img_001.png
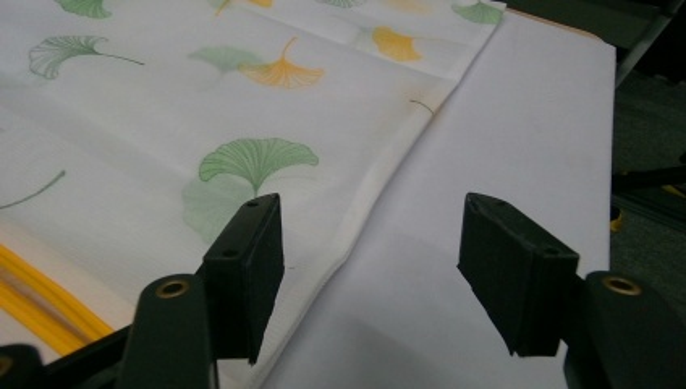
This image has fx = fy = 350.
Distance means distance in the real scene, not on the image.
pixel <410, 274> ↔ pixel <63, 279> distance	139 mm
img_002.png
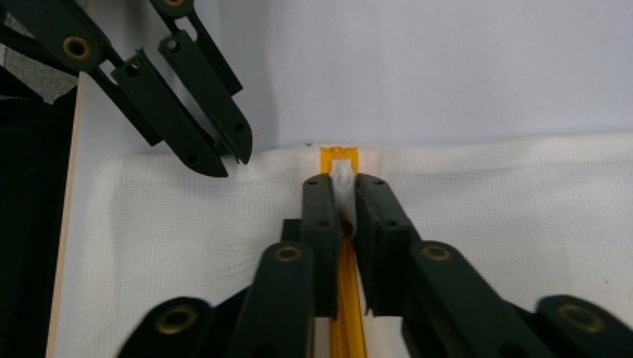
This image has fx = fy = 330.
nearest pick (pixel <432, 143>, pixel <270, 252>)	pixel <270, 252>
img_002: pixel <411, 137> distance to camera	120 mm
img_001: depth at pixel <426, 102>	241 mm
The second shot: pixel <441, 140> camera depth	120 mm
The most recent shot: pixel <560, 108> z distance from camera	123 mm
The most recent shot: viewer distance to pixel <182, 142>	95 mm
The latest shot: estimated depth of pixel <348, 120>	120 mm
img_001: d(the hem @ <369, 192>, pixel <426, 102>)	95 mm
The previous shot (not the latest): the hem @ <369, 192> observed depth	183 mm
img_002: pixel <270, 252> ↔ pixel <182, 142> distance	50 mm
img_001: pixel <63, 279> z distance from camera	135 mm
